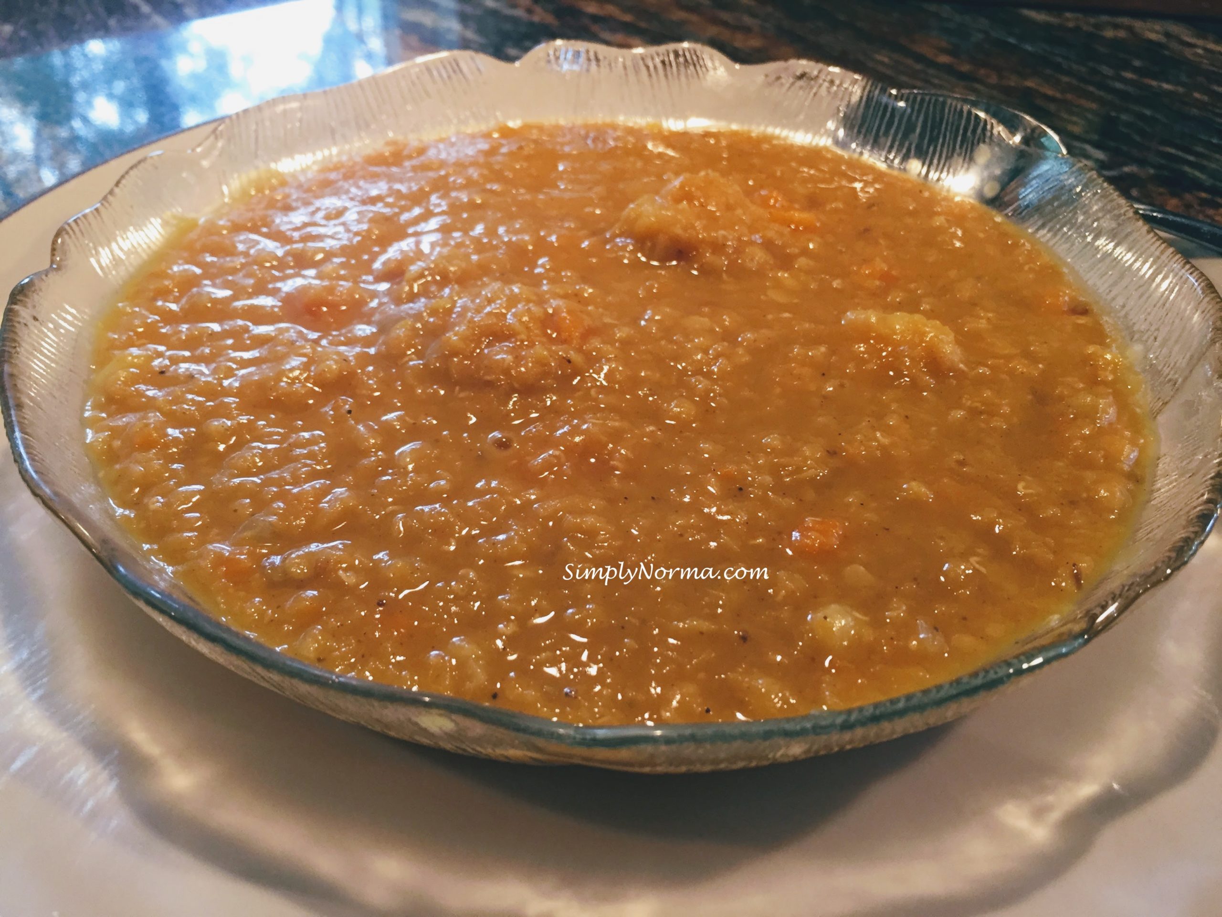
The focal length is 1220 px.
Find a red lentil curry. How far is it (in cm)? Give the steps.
Pixel: (621, 426)
Edges: (93, 396), (1149, 448)
Span in the image = sqrt((1149 - 93)^2 + (448 - 396)^2) = 1057 px
Real span: about 14.2 cm
Distance = focal length * real span / span in the image = 1220 * 14.2 / 1057 = 16.4 cm
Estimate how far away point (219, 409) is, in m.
0.164
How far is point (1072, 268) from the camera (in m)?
0.195
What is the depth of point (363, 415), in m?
0.165
